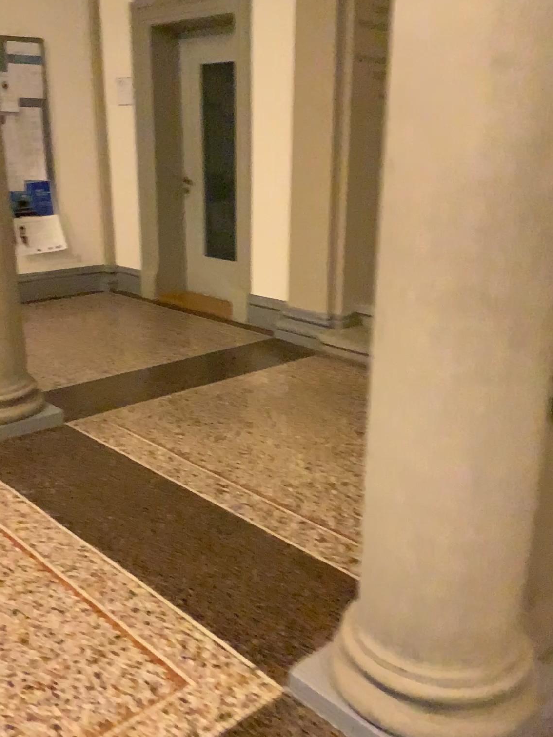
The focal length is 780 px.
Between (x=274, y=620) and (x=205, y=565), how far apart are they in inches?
14.8

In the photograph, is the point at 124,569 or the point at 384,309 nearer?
the point at 384,309

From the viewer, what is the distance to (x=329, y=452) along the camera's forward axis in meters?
3.49

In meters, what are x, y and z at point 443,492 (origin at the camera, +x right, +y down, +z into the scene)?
(0.36, 0.27, 1.69)

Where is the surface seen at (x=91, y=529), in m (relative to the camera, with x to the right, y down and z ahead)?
(-0.68, 0.59, 2.82)

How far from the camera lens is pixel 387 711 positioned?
1.82 metres

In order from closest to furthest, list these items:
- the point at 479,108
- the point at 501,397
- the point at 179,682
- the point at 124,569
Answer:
the point at 479,108 < the point at 501,397 < the point at 179,682 < the point at 124,569

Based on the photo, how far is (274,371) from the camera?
4.61 m

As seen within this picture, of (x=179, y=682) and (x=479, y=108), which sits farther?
(x=179, y=682)

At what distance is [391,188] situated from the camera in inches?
62.5

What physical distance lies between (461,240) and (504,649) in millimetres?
1013

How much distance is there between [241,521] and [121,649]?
2.67ft

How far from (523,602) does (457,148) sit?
1.19 m

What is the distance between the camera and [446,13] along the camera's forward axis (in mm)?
1426

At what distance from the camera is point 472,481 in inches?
66.4

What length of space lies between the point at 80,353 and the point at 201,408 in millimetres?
1247

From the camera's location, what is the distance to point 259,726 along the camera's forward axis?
6.24ft

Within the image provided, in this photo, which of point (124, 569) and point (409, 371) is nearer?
point (409, 371)

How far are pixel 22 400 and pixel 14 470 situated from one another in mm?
616

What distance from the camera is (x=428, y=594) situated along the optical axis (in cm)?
177

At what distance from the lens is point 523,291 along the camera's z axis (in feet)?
5.14

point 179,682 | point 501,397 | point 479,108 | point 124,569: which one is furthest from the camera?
point 124,569

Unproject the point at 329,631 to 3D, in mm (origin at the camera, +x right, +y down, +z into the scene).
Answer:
(155, 771, 2274)
